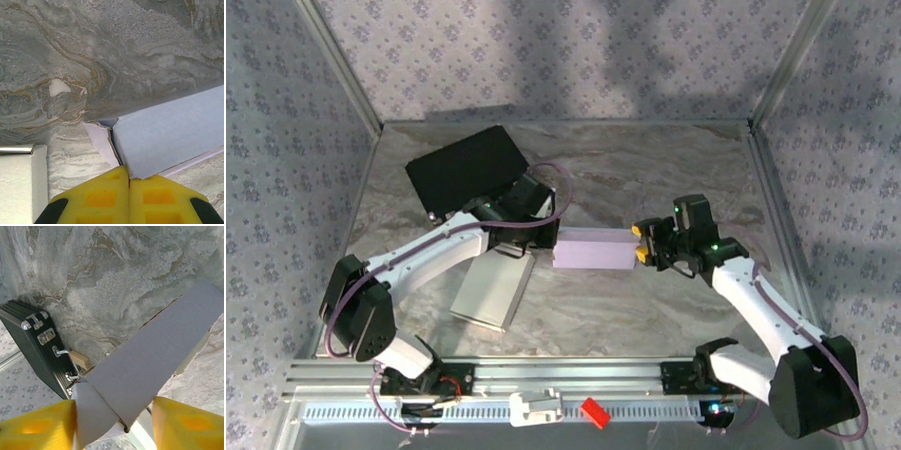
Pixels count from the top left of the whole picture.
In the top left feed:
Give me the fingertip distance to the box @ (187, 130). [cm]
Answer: 3.7
